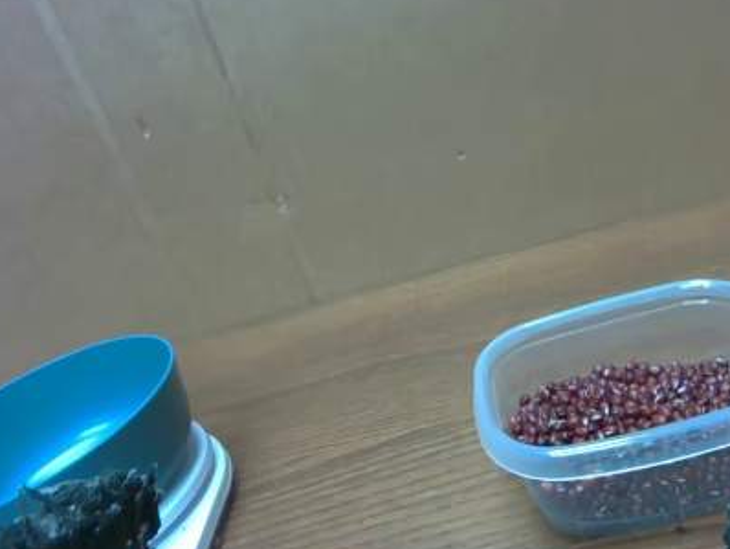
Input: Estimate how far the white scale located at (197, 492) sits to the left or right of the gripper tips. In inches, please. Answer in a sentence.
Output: The lateral offset of the white scale located at (197, 492) from the gripper fingertips is 6.1 inches left.
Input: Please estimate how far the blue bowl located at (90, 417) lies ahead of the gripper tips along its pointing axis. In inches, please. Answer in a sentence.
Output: Along the tool axis, the blue bowl located at (90, 417) sits beyond the tool tip by 10.9 inches.
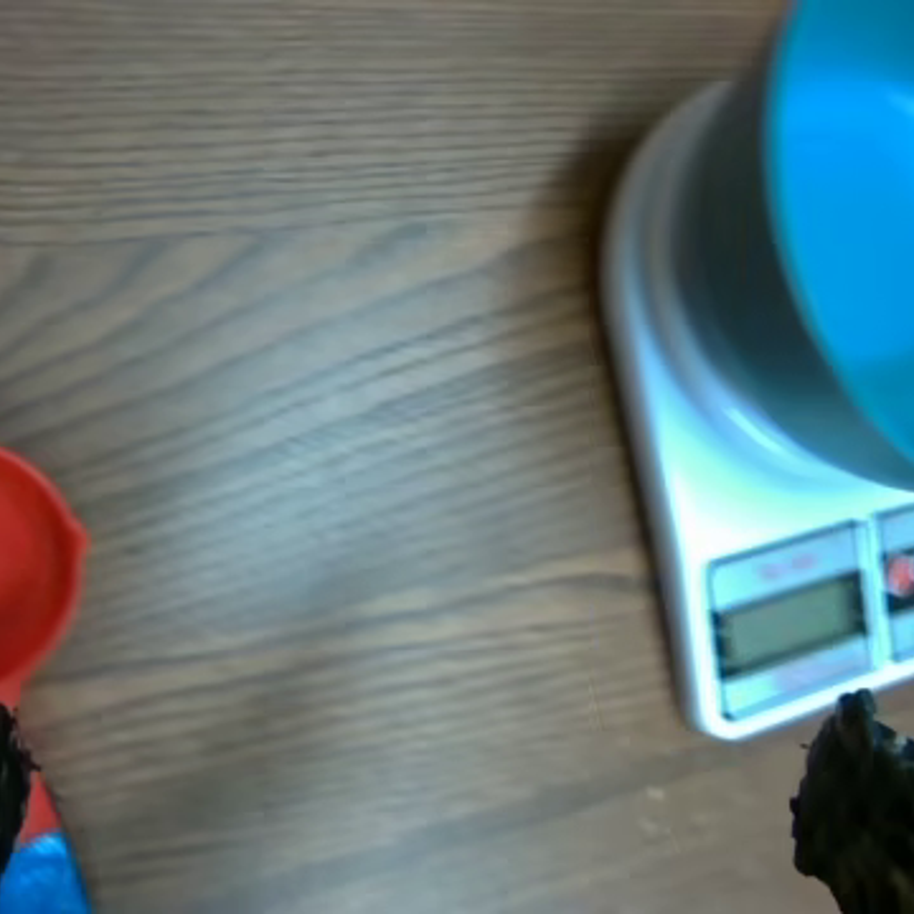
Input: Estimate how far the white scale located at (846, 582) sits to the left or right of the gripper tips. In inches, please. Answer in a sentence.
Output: The lateral offset of the white scale located at (846, 582) from the gripper fingertips is 5.7 inches right.
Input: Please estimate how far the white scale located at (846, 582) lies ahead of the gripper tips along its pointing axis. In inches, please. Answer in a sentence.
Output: Along the tool axis, the white scale located at (846, 582) sits beyond the tool tip by 6.6 inches.
